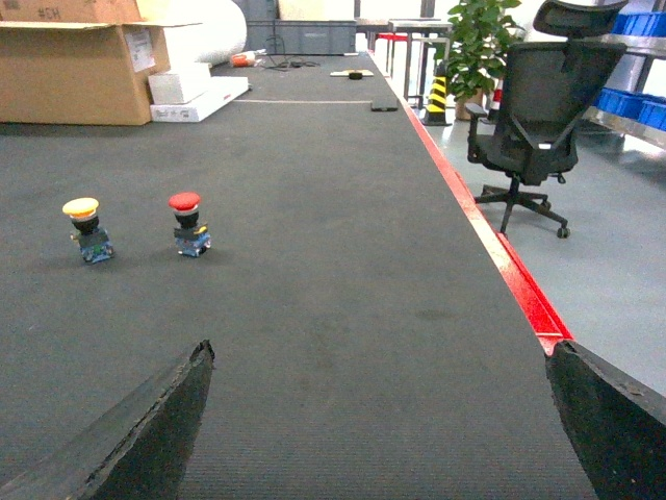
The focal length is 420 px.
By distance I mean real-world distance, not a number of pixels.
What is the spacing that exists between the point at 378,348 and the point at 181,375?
344 mm

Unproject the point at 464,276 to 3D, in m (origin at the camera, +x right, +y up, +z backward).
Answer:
(0.158, -0.021, -0.530)

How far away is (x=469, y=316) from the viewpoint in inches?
18.05

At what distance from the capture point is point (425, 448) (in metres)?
0.326

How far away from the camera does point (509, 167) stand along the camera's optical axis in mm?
2136

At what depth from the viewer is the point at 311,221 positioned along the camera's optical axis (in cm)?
66.5

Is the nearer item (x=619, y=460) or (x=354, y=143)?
(x=619, y=460)

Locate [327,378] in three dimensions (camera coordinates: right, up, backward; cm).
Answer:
(-1.1, -10.8, -38.1)

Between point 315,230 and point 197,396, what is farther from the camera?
point 315,230

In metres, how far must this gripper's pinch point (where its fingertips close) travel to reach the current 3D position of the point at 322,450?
0.256

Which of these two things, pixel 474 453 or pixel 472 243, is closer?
pixel 474 453

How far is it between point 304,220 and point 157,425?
1.976 feet

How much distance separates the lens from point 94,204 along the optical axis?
0.517 metres

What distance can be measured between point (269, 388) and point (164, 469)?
0.999 feet

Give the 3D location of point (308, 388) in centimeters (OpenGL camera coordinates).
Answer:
(-2.8, -11.4, -37.3)

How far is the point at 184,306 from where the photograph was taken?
1.533 feet

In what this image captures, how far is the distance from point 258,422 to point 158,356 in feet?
0.423

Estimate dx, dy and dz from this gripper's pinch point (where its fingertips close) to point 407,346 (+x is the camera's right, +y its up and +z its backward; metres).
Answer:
(0.058, -0.064, -0.317)

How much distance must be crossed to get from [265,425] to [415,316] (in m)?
0.199

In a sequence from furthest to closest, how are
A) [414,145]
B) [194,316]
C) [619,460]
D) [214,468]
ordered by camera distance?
[414,145] > [194,316] > [214,468] > [619,460]

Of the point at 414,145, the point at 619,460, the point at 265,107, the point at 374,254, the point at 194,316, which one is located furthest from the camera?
the point at 265,107

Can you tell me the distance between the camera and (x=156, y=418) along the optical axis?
0.243ft

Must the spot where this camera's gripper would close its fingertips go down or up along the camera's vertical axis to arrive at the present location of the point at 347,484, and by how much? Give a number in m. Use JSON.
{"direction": "down", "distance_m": 0.141}

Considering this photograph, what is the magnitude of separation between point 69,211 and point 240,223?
0.748ft

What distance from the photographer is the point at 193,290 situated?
495mm

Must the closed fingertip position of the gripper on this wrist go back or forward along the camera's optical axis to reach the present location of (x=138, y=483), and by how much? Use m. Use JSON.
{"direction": "back", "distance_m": 0.031}

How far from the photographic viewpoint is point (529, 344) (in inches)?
16.59
